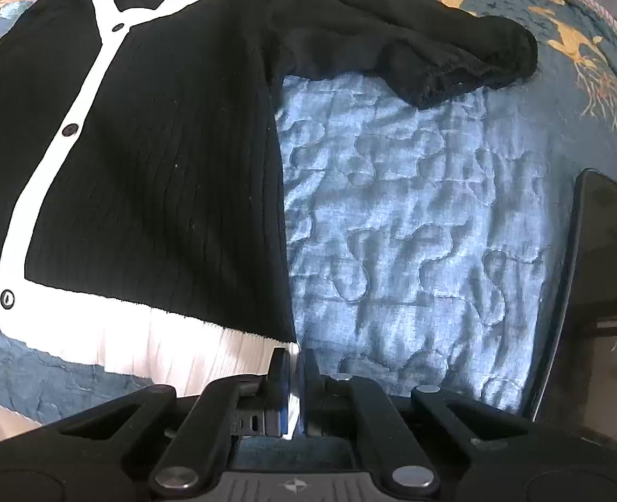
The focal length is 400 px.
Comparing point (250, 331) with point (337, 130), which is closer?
point (250, 331)

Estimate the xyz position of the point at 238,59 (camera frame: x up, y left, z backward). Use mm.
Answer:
(127, 45, -242)

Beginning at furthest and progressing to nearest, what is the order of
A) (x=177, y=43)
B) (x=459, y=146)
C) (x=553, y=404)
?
(x=177, y=43) > (x=459, y=146) > (x=553, y=404)

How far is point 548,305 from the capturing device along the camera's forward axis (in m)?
0.184

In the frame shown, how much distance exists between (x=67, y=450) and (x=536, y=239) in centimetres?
22.4

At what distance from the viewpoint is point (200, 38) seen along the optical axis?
0.261m

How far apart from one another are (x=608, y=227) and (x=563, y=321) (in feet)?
0.234

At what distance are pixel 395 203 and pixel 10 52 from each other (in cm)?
42.1

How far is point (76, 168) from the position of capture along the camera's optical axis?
21.8cm

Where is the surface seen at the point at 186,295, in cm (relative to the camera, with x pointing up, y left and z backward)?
(-2.1, 5.8, -18.6)

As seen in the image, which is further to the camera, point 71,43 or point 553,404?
point 71,43

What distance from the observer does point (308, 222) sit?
0.676 feet

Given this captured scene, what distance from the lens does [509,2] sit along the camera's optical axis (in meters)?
0.318

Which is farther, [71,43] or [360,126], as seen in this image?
[71,43]

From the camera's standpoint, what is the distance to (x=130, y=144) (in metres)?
0.221

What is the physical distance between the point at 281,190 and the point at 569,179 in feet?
0.593

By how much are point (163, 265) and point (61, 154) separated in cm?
11.9

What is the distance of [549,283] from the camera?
188 millimetres

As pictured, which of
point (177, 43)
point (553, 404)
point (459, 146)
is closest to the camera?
point (553, 404)

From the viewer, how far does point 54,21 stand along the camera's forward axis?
31.6 centimetres

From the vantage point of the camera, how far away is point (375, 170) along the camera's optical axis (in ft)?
0.714

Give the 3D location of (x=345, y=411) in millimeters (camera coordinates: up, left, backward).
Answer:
(-37, -9, -88)

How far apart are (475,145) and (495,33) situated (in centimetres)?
10.2
